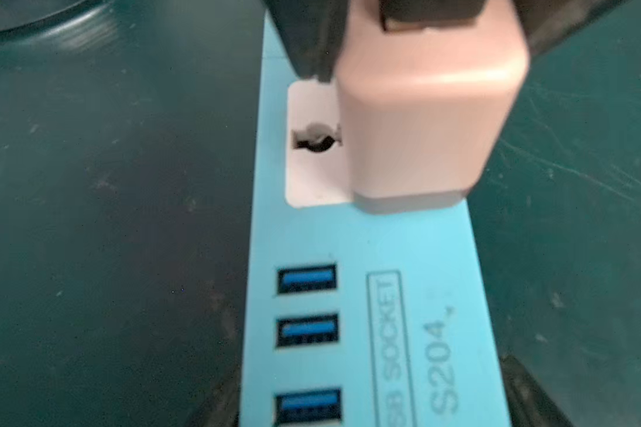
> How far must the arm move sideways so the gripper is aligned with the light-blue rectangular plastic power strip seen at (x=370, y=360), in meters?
0.002 m left.
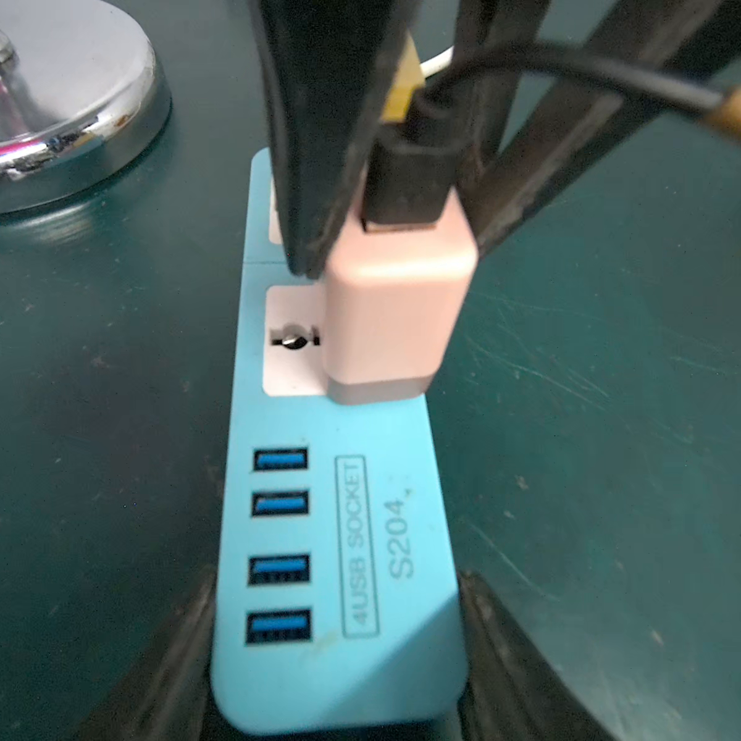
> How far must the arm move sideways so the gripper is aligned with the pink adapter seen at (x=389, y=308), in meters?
0.008 m right.
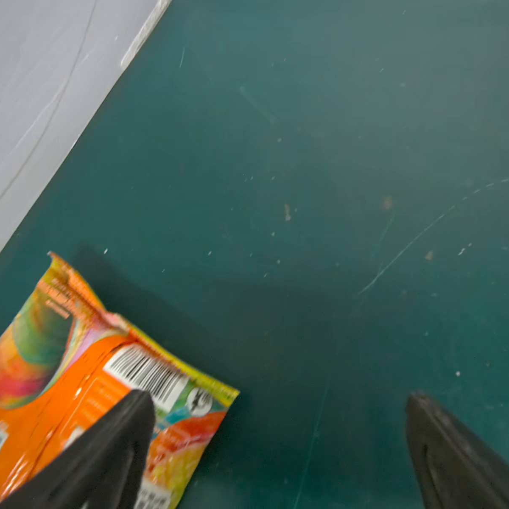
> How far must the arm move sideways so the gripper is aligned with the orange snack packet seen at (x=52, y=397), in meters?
0.099 m left.
